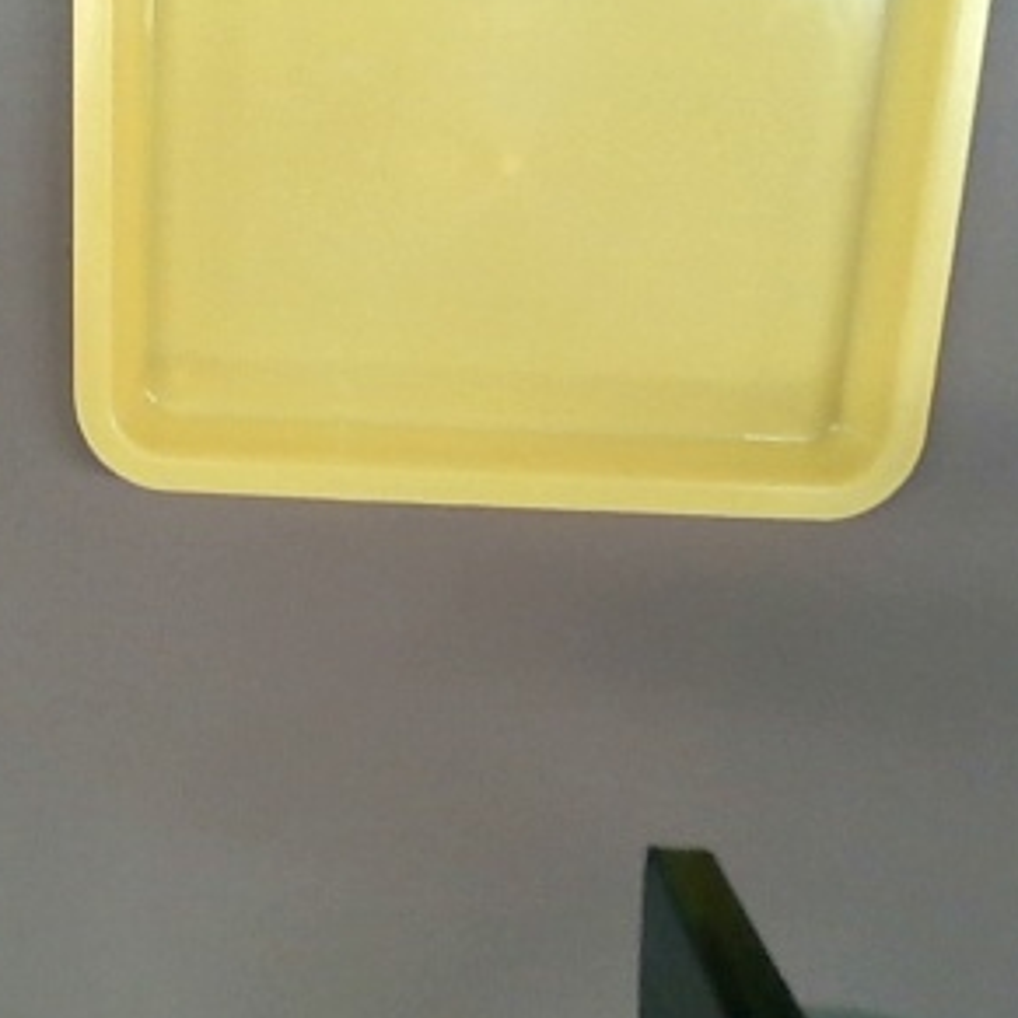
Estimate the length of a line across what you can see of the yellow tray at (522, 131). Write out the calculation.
Physical size ≈ 33.2 cm
Edges: (74, 128), (965, 169)
Size in pixels = √((965 − 74)² + (169 − 128)²) = 892 px
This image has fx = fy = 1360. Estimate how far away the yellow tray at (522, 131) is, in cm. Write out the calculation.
Distance from the camera = focal length × physical size ÷ size in pixels = 1360 × 33.2 ÷ 892 = 50.6 cm
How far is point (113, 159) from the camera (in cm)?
51.1
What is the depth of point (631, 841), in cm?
59.8
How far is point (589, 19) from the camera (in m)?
0.517
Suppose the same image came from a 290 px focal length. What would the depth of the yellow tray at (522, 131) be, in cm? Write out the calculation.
Distance from the camera = focal length × physical size ÷ size in pixels = 290 × 33.2 ÷ 892 = 10.8 cm
